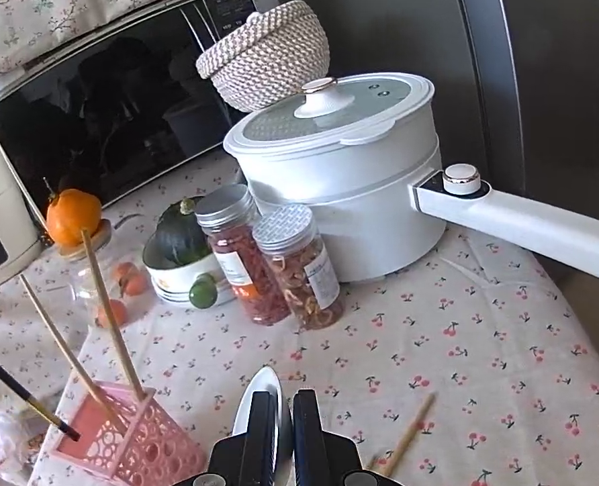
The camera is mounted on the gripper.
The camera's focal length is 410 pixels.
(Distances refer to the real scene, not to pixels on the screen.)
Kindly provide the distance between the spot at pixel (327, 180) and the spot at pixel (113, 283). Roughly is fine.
About 0.36 m, straight-line.
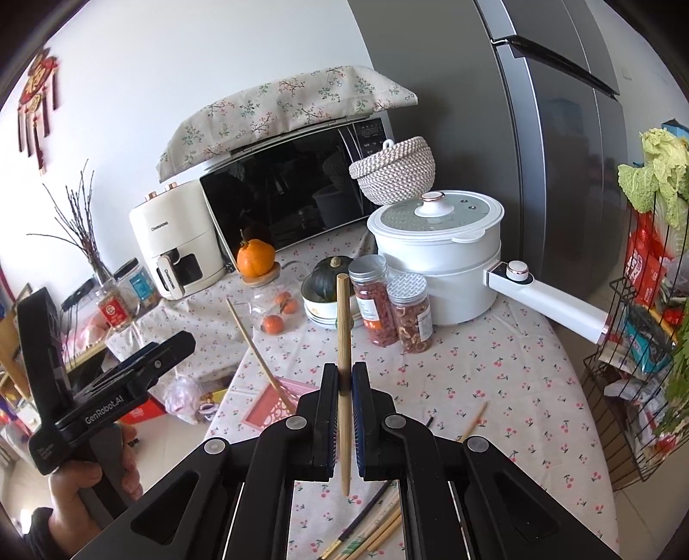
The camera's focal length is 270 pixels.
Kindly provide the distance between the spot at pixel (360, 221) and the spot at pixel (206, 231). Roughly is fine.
About 0.42 m, straight-line.
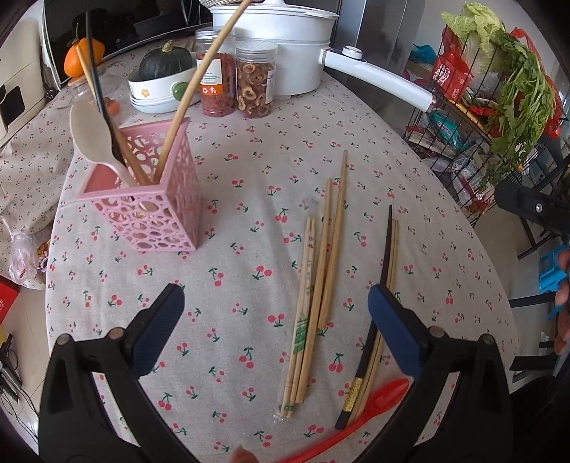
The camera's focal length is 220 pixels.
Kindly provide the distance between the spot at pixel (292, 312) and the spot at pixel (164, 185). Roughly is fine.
About 0.14 m, straight-line.
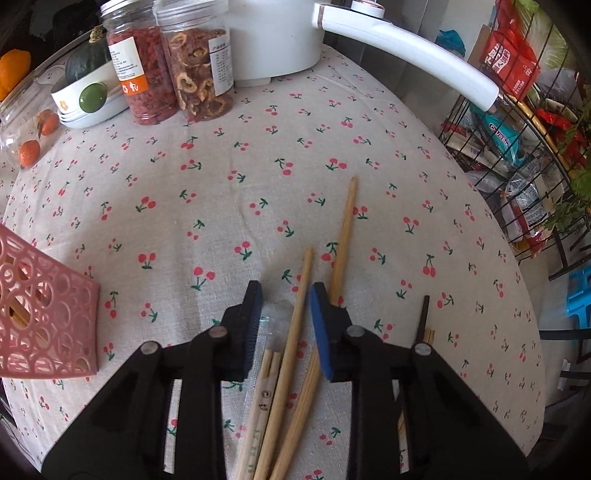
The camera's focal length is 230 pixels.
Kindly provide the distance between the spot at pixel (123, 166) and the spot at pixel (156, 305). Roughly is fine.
About 0.13 m, straight-line.
